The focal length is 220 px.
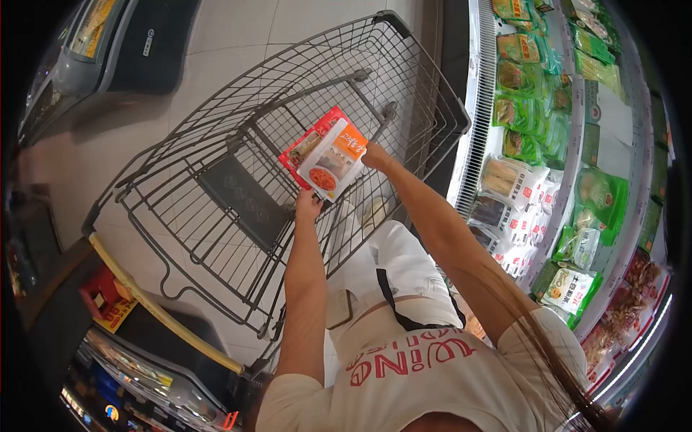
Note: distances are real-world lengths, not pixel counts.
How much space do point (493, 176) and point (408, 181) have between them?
0.557m

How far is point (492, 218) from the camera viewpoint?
0.747 m

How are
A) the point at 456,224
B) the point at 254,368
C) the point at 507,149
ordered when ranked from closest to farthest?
the point at 456,224, the point at 254,368, the point at 507,149

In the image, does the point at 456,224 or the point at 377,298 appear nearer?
the point at 456,224

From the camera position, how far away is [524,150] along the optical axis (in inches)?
26.08

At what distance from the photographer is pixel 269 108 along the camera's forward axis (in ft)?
2.083

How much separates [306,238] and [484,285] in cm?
36.1

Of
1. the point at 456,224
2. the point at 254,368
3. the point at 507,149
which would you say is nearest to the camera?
the point at 456,224

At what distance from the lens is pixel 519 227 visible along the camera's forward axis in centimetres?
67.4

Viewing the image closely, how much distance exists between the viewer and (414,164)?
1098 mm

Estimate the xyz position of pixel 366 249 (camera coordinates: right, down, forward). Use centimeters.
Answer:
(6.7, 10.3, 70.1)

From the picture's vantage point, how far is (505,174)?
0.664 m

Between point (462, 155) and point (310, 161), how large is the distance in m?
0.569

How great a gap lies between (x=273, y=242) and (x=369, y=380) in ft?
1.416

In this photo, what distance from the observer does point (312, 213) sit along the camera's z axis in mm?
560

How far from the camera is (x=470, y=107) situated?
66.8 centimetres

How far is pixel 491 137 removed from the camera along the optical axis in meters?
0.700

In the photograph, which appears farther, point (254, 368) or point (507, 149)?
point (507, 149)

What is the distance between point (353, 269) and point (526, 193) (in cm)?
68.7

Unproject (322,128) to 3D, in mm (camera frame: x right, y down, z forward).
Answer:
(-73, -284, 662)

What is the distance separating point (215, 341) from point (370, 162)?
89.61 inches

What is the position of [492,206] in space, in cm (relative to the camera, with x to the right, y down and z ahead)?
(58.5, -4.5, 73.7)
